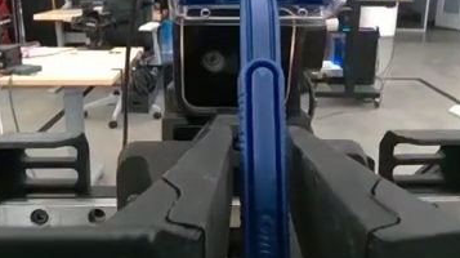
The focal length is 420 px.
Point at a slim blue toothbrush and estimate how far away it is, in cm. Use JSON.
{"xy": [260, 99], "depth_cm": 9.8}
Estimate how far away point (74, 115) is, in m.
2.150
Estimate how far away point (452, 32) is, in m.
4.846
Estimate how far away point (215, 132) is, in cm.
10.1
